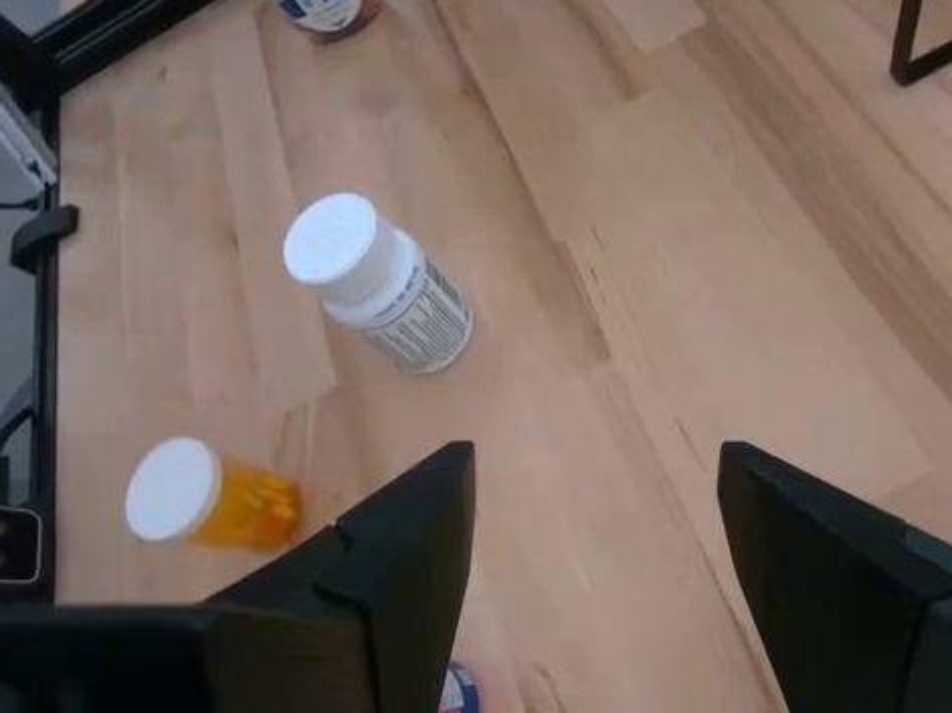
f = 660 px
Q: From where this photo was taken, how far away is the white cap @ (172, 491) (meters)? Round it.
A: approximately 0.28 m
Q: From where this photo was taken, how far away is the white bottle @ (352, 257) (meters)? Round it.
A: approximately 0.26 m
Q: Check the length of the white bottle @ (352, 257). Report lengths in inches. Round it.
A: approximately 4 in
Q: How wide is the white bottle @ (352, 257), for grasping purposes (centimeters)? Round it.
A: approximately 5 cm
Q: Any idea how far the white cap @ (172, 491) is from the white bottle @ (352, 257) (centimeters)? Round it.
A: approximately 13 cm
